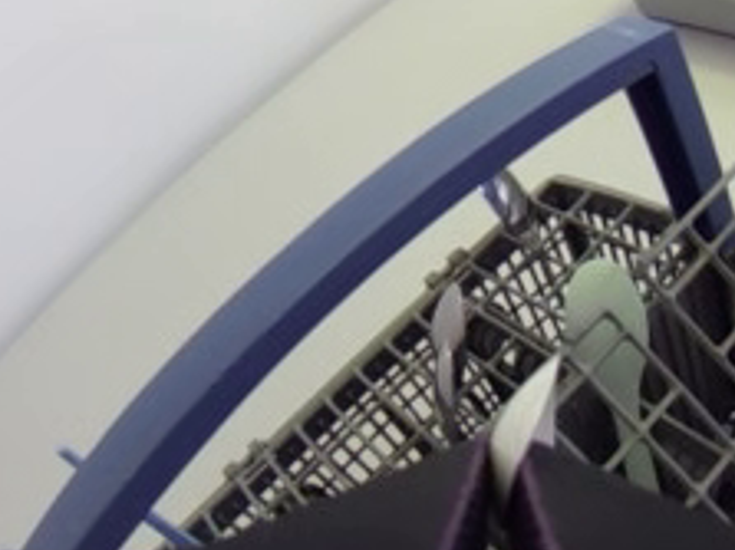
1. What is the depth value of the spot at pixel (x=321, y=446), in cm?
approx. 24.9 centimetres
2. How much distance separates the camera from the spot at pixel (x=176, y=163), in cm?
approx. 71.9 centimetres
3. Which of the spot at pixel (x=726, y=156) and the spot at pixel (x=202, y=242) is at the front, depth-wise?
the spot at pixel (x=726, y=156)
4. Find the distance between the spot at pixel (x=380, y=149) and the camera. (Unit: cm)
approx. 57.1 centimetres
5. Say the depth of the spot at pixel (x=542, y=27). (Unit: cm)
approx. 59.5 centimetres
